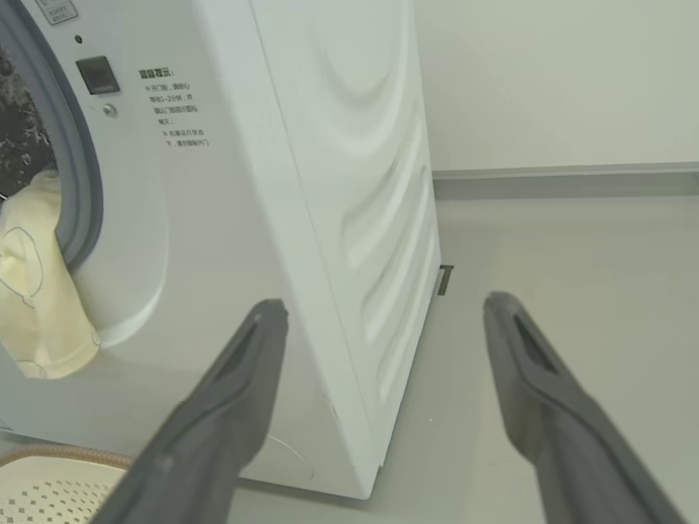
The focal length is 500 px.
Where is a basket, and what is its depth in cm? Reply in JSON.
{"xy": [36, 491], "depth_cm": 52.0}
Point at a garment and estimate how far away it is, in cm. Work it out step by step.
Pixel: (13, 276)
Edges: (2, 206), (45, 377)
Size in pixels = √((45 − 2)² + (377 − 206)²) = 176 px
Physical size ≈ 16.6 cm
Depth = focal length × physical size ÷ size in pixels = 500 × 16.6 ÷ 176 = 47.2 cm
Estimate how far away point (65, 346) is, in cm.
44.2
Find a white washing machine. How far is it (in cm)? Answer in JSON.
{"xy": [139, 33], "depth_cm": 26.6}
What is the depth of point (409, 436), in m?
0.614
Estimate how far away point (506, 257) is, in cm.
88.3
